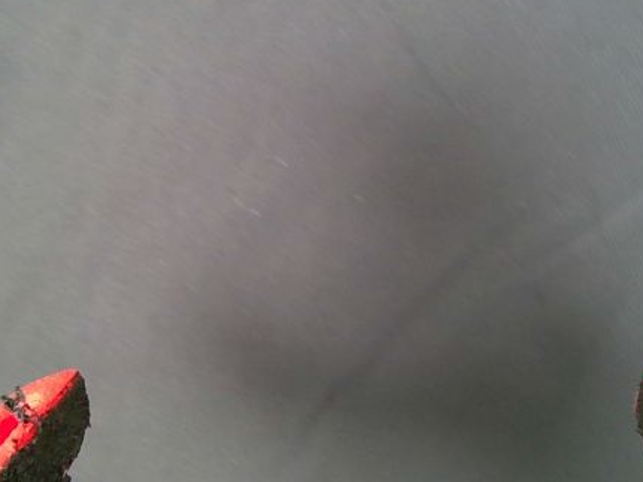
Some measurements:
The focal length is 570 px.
| viewer distance to the spot at pixel [493, 437] | 19.8 cm. |
| more distant: the spot at pixel [199, 187] or the spot at pixel [500, 469] | The spot at pixel [500, 469]. |
| the spot at pixel [569, 232] depth estimate | 17.6 cm. |
| depth at the spot at pixel [218, 229] | 17.6 cm. |
